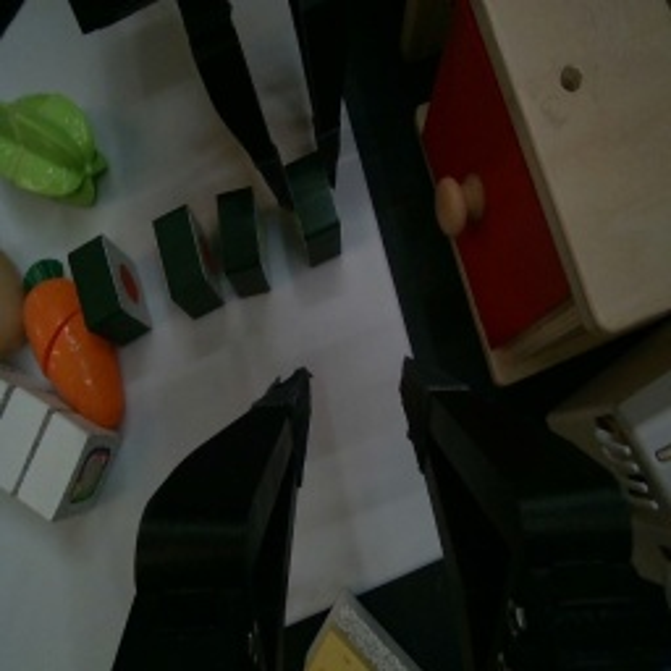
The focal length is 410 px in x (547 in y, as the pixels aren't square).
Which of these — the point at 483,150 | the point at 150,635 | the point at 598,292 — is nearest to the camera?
the point at 150,635

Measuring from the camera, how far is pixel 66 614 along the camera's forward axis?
225mm

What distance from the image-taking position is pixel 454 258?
26.1 cm

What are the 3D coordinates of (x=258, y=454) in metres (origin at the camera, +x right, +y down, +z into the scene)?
(-0.017, 0.019, 0.089)

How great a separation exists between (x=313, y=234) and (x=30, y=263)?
0.633 ft

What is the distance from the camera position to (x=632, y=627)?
0.063 meters

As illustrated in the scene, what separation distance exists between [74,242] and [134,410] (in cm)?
9.9

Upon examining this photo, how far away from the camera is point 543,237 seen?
6.79 inches

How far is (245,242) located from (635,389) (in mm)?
194

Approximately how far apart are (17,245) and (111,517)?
15.4 cm

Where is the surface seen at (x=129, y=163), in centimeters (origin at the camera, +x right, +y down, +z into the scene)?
(-14.2, -9.0, 28.2)

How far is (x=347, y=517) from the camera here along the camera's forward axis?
0.760ft

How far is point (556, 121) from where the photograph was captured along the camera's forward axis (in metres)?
0.164

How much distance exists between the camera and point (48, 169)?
251 mm

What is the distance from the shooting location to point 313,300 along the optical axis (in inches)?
10.14

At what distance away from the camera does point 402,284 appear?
25.9 centimetres

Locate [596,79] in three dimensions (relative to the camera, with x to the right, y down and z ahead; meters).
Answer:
(0.107, -0.079, 0.167)

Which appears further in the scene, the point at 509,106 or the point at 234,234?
the point at 234,234

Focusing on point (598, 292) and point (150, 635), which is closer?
point (150, 635)

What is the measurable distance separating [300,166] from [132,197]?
0.124m

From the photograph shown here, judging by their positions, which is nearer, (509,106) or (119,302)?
(509,106)

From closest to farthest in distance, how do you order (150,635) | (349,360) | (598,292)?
(150,635) < (598,292) < (349,360)

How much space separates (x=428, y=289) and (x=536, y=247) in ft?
0.278
